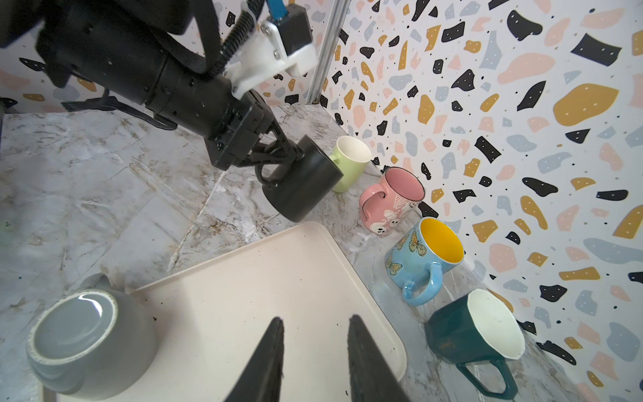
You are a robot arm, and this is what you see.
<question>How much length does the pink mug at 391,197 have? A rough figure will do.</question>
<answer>139 millimeters.</answer>
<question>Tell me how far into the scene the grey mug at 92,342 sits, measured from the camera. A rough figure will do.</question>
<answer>177 millimeters.</answer>
